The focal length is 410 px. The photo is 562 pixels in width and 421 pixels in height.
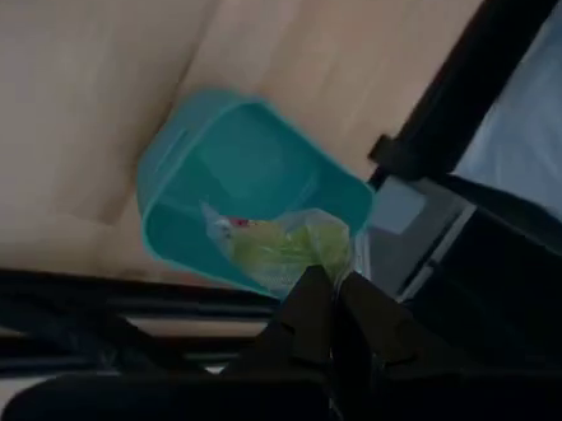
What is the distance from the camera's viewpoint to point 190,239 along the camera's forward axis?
0.27 m

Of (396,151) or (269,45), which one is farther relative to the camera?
(396,151)

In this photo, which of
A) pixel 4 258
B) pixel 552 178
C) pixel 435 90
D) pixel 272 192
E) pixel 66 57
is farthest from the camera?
pixel 552 178

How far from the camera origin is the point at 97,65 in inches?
8.50

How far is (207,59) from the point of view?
24.4cm

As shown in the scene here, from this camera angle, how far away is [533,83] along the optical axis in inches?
21.47

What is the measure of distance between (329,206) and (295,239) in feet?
0.69

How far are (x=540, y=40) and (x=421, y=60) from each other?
31.6 centimetres

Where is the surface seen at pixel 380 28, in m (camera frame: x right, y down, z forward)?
(0.072, -0.131, 0.297)

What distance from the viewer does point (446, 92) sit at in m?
0.35

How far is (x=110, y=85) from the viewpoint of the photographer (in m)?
0.22

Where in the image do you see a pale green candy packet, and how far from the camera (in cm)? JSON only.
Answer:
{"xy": [279, 246], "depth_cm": 11.8}

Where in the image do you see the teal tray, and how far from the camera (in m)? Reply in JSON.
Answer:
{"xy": [207, 153], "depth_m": 0.275}

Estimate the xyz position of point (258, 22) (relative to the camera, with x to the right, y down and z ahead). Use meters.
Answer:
(-0.014, -0.113, 0.248)

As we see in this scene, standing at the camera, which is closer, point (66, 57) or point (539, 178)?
point (66, 57)

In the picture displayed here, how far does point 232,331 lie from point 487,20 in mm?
337

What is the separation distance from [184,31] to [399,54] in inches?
6.74

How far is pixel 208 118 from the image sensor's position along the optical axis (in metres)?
0.22

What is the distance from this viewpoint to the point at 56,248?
0.26 meters
